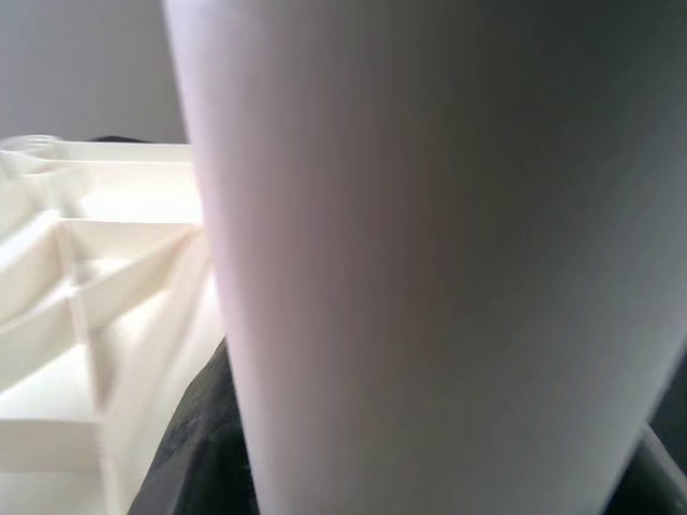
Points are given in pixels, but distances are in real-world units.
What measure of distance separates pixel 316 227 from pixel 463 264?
0.02 meters

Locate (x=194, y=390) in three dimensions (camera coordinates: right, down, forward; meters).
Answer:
(-0.023, 0.022, 0.069)

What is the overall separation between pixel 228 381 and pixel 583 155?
0.188ft

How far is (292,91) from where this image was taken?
0.162ft

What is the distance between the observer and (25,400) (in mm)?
204

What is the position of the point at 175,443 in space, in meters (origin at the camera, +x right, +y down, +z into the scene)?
(-0.023, 0.027, 0.061)

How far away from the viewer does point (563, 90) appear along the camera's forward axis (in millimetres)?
43

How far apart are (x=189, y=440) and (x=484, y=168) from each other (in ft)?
0.17

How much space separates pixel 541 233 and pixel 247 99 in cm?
3.7

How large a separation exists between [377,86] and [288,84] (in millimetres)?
10

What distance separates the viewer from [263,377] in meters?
0.06

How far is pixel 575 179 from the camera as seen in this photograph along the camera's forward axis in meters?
0.05

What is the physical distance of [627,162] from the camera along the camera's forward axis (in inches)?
1.80

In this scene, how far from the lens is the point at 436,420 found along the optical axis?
5.7 cm

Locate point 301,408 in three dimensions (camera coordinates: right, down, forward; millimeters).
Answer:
(-6, 22, 61)

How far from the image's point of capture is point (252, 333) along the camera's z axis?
0.06 m

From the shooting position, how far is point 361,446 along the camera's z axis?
0.199 ft
